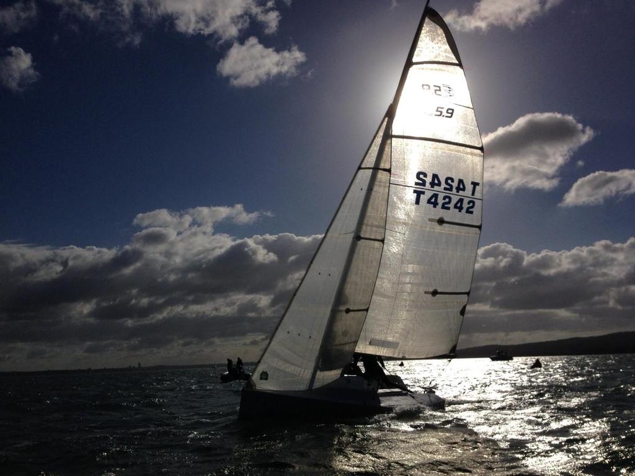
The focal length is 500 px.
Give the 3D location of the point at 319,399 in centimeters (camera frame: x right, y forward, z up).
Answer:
(6, 1471, -473)

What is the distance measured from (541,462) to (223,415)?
1276cm

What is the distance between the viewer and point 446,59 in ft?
59.3

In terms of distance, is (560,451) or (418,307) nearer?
(560,451)

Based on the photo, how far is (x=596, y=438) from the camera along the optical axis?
12617 mm

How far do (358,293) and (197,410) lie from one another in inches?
449

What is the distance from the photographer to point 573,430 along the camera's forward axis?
13969 mm

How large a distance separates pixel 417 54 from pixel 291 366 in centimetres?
1166

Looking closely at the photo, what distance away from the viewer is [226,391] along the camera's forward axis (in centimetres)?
3647

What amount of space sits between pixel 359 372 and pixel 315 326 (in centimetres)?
341

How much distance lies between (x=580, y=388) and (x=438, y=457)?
22470mm

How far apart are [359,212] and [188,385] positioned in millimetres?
39885

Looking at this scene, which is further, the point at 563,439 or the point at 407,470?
the point at 563,439

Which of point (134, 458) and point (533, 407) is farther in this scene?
point (533, 407)

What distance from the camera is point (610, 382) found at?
3344 cm

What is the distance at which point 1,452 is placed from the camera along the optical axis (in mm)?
13102

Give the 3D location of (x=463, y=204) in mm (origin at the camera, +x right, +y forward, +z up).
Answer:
(5047, 17375, 1147)

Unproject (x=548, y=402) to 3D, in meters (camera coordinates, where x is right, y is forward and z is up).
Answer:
(9.99, 21.75, -7.12)

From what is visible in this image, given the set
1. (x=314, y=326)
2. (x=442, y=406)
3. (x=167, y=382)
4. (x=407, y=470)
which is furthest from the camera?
(x=167, y=382)

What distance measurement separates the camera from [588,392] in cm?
2603

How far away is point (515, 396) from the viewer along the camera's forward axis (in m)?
25.7

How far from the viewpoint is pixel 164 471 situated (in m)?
10.6

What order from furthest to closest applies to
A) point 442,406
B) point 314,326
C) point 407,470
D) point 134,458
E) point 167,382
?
point 167,382, point 442,406, point 314,326, point 134,458, point 407,470
